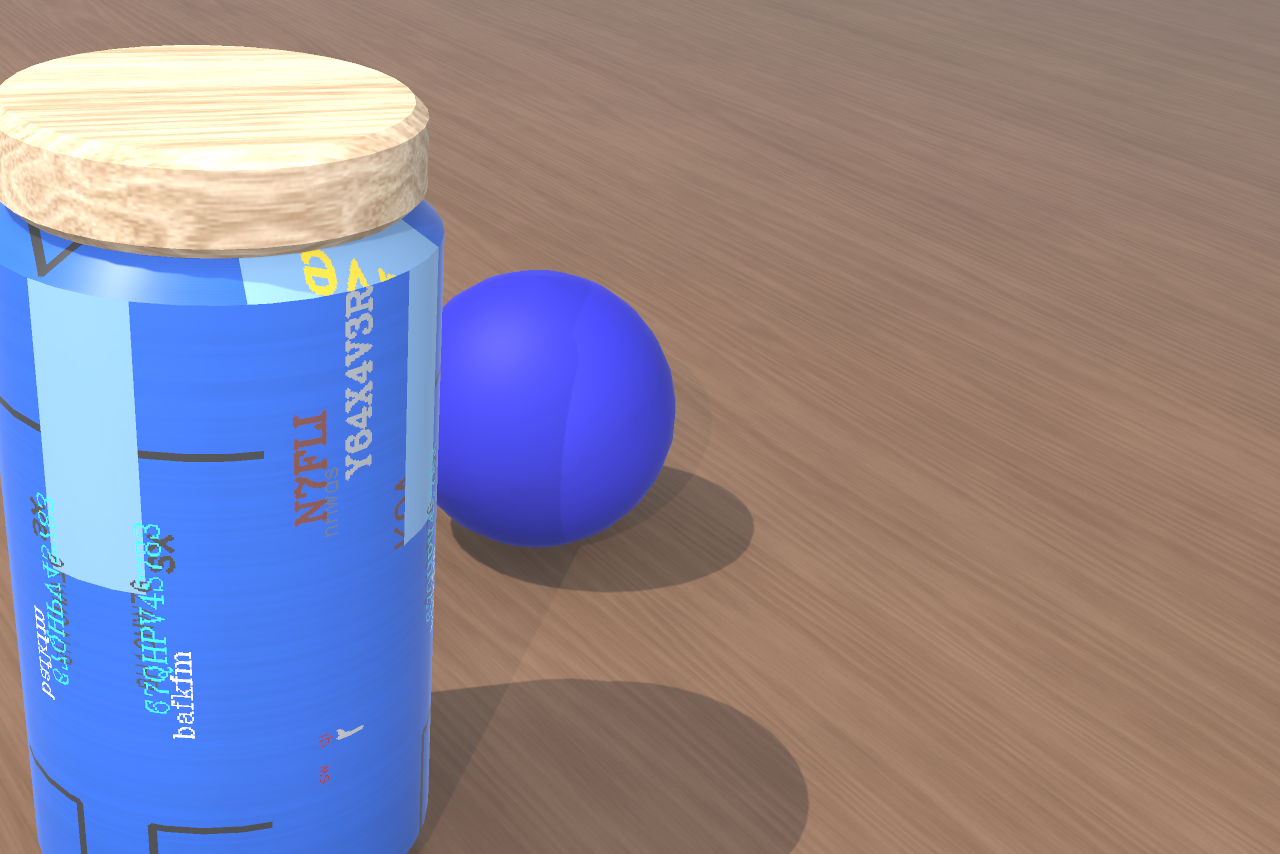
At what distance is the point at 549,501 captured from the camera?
14.44 inches

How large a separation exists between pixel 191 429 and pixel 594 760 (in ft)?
0.428

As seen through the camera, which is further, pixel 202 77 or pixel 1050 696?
pixel 1050 696

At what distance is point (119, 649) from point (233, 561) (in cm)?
2.4

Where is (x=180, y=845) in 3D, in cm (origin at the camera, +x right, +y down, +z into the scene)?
(-7.3, 6.6, 25.8)

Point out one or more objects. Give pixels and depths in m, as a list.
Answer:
- ball [548,408]: 0.359 m

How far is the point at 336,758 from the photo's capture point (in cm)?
26.0

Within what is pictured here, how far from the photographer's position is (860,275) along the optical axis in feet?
1.951

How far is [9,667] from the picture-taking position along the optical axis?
33.7cm

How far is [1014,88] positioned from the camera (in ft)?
2.902

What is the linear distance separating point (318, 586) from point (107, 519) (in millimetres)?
32

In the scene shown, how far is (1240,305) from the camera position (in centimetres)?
59.8

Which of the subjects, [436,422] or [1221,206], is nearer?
[436,422]

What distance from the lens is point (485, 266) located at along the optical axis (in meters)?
0.572

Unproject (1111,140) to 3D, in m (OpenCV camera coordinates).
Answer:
(0.232, -0.141, 0.800)

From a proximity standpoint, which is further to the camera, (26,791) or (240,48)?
(26,791)

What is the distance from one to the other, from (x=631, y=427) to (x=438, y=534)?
0.208ft

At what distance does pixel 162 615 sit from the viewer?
239 millimetres
